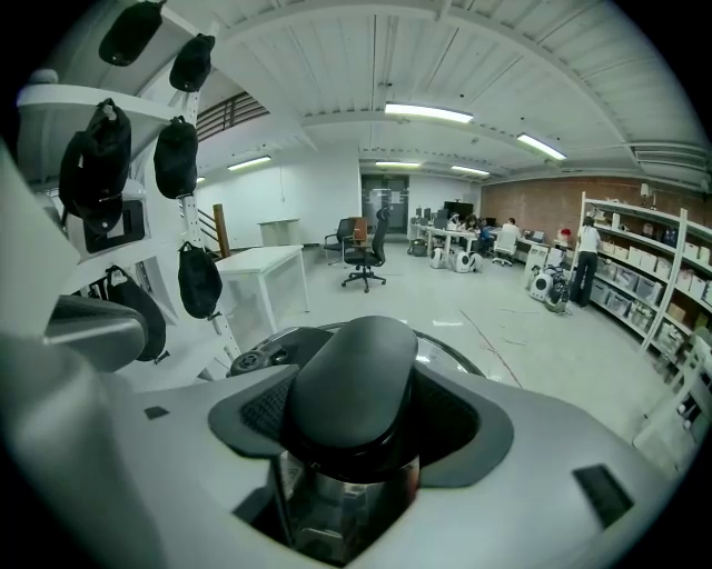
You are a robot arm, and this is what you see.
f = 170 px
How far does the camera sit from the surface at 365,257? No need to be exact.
About 2.3 m.
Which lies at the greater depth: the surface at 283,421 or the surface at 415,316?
The surface at 415,316.
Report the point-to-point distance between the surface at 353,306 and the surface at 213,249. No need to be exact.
About 3.8 m.
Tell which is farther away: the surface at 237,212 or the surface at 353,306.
The surface at 237,212.
